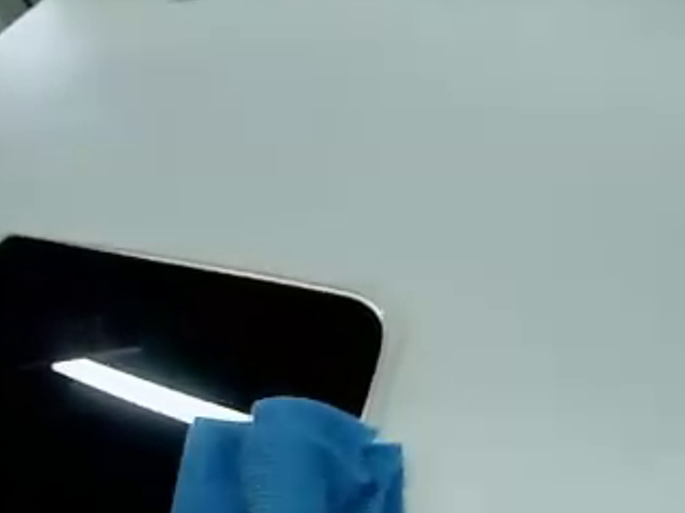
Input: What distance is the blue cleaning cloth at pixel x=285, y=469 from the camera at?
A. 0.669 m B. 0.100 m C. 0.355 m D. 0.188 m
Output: B. 0.100 m
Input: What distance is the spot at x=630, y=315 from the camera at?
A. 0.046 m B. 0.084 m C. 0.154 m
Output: C. 0.154 m
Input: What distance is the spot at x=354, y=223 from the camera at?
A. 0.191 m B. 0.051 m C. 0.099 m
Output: A. 0.191 m
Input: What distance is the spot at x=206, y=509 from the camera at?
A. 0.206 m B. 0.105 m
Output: B. 0.105 m
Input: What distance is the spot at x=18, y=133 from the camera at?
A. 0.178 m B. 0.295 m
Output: B. 0.295 m
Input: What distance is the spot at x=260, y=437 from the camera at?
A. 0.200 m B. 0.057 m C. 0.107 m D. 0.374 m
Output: C. 0.107 m
